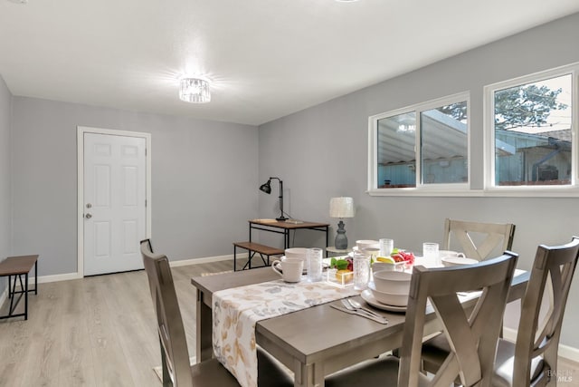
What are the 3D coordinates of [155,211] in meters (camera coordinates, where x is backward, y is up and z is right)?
(-5.04, -0.27, -2.04)

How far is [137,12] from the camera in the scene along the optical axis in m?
2.21

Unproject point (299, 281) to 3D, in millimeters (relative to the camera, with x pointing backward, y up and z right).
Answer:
(-1495, -396, 47)

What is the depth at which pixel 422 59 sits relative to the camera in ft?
9.82

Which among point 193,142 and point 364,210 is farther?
point 193,142

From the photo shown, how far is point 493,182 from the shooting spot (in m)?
2.73

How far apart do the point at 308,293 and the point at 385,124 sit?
2.81 m

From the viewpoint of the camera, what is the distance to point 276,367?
1.35 m

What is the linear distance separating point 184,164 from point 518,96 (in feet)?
14.4

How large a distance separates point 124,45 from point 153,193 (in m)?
2.70

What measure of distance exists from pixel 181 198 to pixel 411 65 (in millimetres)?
3791

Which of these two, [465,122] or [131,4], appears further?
[465,122]

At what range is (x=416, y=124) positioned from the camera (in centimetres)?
335

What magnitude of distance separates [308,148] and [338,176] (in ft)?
2.56

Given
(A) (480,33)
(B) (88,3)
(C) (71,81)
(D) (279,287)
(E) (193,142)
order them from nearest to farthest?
(D) (279,287) → (B) (88,3) → (A) (480,33) → (C) (71,81) → (E) (193,142)

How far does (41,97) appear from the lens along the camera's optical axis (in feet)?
13.7

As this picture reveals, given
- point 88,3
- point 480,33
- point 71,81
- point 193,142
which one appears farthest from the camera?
point 193,142

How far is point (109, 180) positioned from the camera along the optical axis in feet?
15.3

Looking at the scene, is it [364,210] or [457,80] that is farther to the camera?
[364,210]

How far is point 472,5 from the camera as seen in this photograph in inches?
84.4

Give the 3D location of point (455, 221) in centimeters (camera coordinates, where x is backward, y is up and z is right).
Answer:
(-225, -19, 113)

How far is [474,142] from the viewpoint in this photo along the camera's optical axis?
9.20ft

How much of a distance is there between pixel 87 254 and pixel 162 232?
1.01 m
